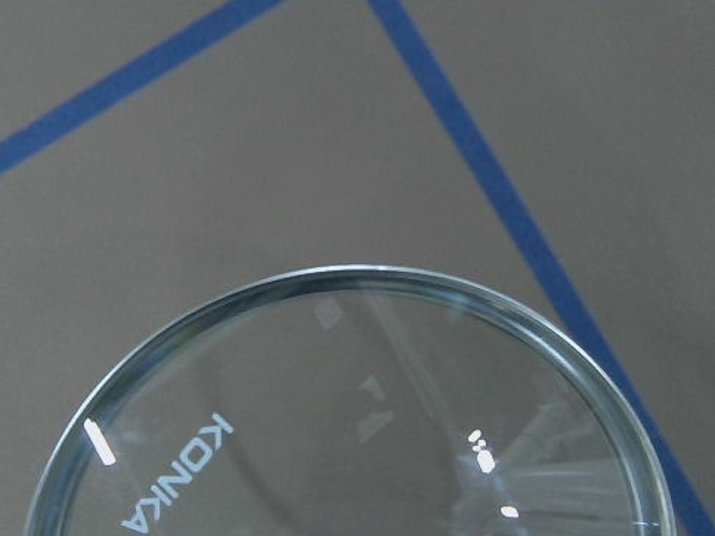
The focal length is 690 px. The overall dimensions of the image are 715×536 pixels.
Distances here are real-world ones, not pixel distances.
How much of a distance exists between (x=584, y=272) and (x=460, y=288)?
6.9 centimetres

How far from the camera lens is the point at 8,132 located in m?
0.241

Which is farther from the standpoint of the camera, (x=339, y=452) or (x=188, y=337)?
(x=339, y=452)

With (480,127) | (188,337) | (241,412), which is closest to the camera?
(188,337)

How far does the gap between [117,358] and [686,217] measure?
0.693 ft

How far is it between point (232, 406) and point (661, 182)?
170mm

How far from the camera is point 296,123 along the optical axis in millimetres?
245

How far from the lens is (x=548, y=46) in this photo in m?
0.248

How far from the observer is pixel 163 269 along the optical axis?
245 mm

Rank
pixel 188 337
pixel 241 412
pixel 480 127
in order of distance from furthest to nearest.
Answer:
pixel 480 127, pixel 241 412, pixel 188 337

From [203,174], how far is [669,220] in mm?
168

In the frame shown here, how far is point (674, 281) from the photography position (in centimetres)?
25.1

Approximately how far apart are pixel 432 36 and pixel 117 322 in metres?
0.152

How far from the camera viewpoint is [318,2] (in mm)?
244

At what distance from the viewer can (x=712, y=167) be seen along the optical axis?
0.251 m

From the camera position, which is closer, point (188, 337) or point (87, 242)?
point (188, 337)

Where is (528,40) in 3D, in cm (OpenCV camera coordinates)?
(6.0, -8.0, 24.7)

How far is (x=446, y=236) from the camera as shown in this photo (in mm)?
248

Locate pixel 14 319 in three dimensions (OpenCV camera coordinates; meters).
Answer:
(-0.125, 0.019, 0.244)

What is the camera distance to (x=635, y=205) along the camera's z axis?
0.821 ft

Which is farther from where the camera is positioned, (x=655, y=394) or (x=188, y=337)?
(x=655, y=394)

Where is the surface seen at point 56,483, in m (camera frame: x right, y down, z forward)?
(-0.088, 0.063, 0.195)

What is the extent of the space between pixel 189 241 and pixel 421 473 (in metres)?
0.115
